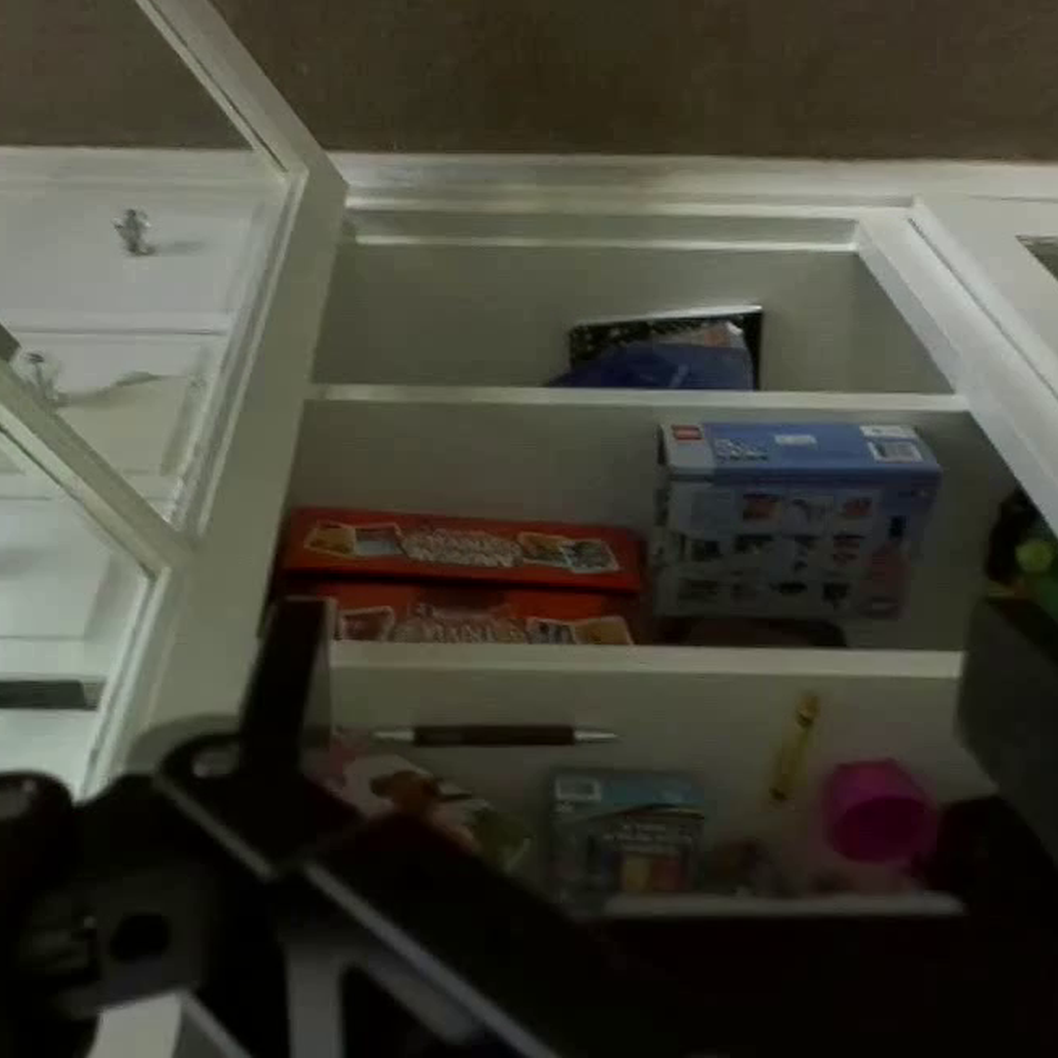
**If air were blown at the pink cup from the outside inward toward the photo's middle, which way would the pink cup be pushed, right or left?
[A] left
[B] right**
A

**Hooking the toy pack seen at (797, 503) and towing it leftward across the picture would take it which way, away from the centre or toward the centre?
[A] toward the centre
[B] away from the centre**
A

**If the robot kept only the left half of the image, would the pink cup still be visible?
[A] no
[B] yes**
A

